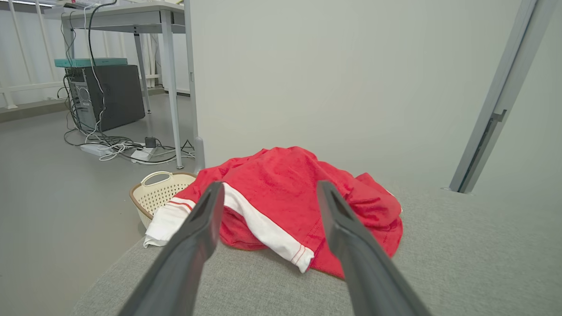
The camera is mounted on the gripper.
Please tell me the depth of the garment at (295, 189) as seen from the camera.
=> 30.4 cm.
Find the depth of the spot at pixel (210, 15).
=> 82.2 cm.
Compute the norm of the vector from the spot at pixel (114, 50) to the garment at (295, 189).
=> 225.4 cm.
